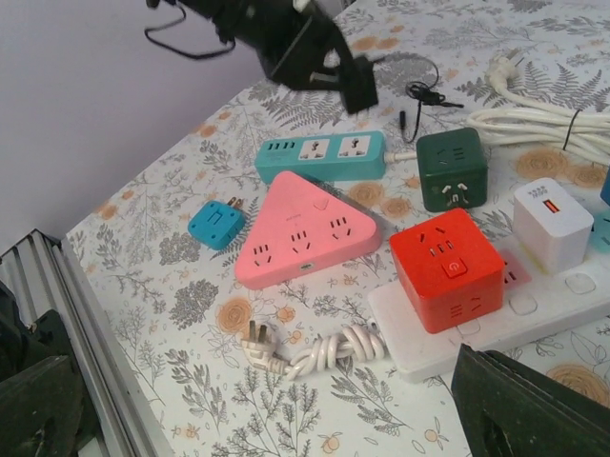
Switching this landscape shot to portrait by rotating it 90 degrees to the left, is the pink triangular power strip above or below the dark green cube at 451,161?
a. below
b. above
a.

If you subtract the horizontal image position of the dark green cube at 451,161 from that of the pink triangular power strip, measured from the left edge, is the result positive?
a. no
b. yes
a.

Under the rule 'ignore the pink triangular power strip unless it is the farther of it and the plug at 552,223 from the lens', is the pink triangular power strip ignored?
a. no
b. yes
a.

Does dragging the plug leftward take it away from the middle of the image?
a. no
b. yes
a.

